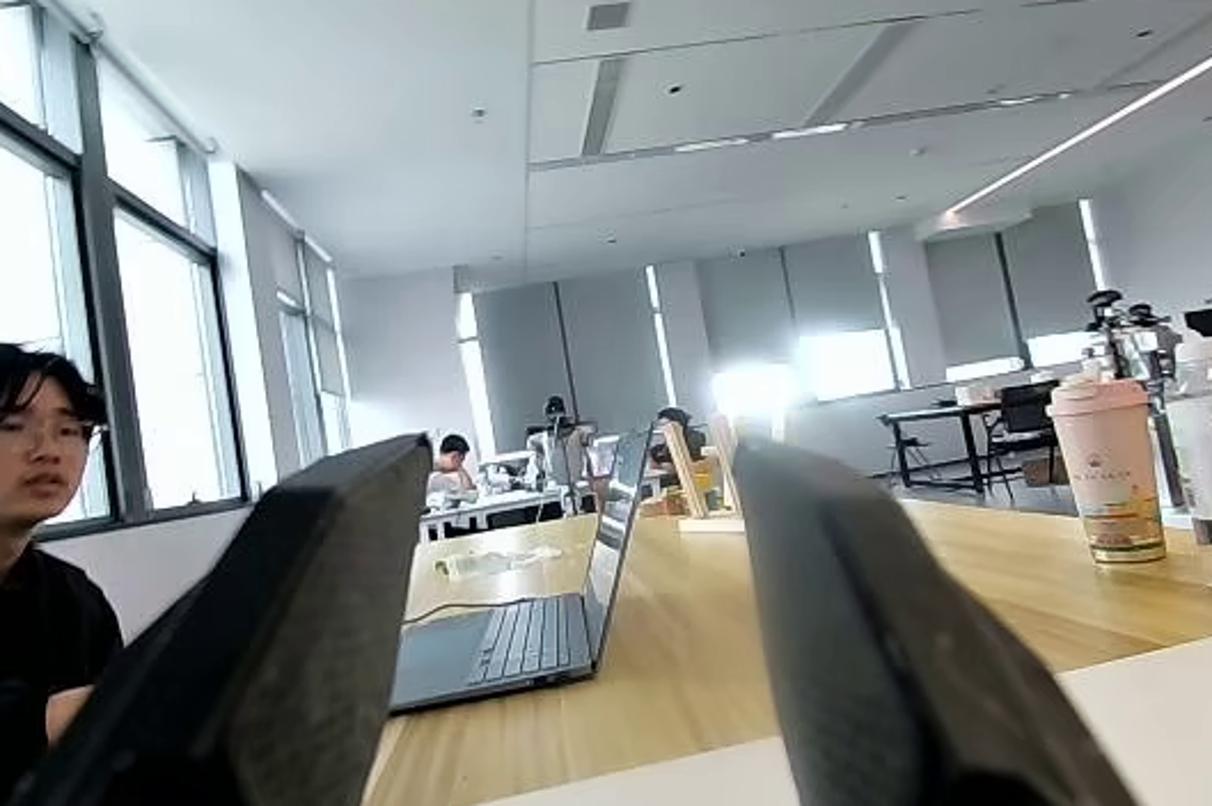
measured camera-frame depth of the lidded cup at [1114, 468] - 58.8 cm
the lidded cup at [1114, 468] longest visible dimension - 16.1 cm
